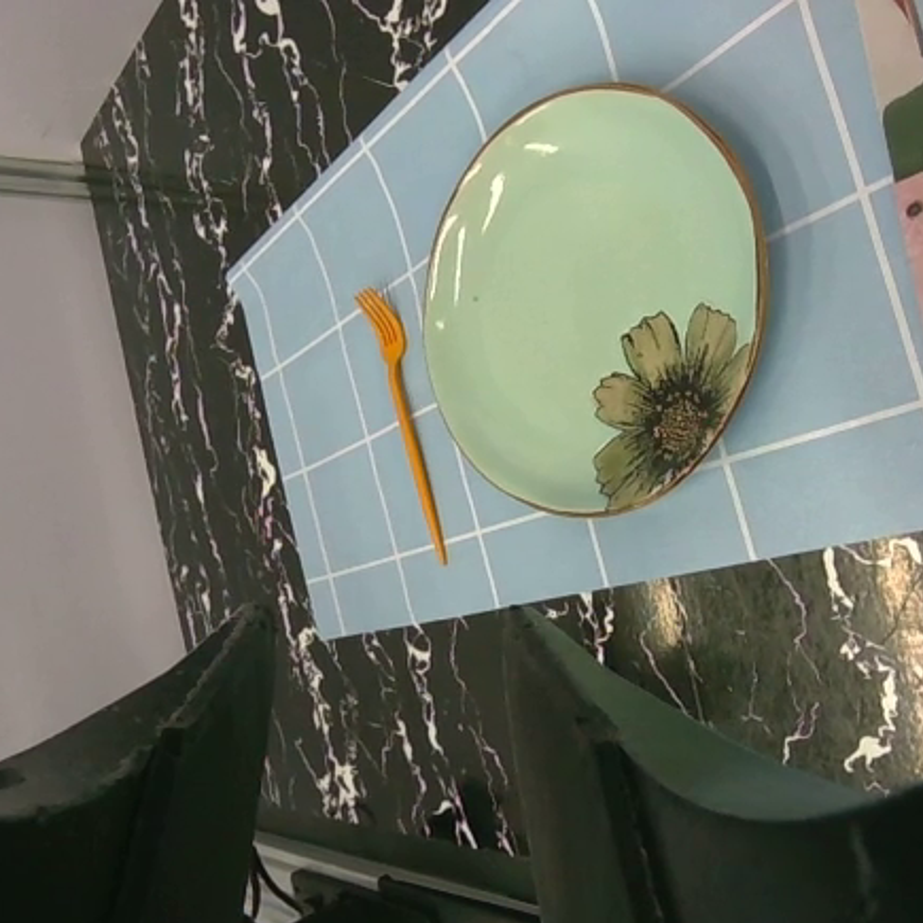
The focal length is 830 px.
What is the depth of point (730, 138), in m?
0.343
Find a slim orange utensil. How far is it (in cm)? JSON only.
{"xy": [376, 308], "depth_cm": 52.8}
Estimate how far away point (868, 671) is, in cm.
33.4
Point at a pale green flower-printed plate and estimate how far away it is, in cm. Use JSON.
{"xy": [593, 319], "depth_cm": 40.1}
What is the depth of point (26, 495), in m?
0.849
